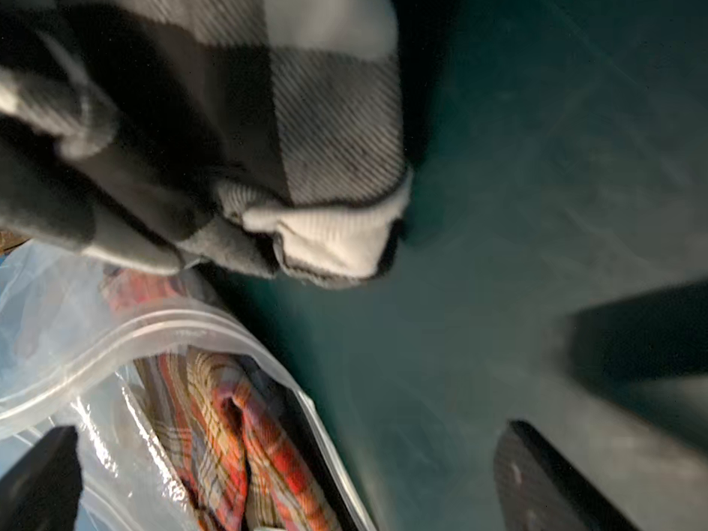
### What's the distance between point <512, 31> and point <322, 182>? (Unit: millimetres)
About 41 millimetres

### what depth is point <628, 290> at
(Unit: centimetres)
About 9.2 centimetres

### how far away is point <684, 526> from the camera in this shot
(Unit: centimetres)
About 10.5 centimetres

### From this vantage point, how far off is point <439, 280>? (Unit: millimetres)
About 124 millimetres

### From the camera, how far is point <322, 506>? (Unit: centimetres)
About 20.8 centimetres

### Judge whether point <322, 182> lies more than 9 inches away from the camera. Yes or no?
No

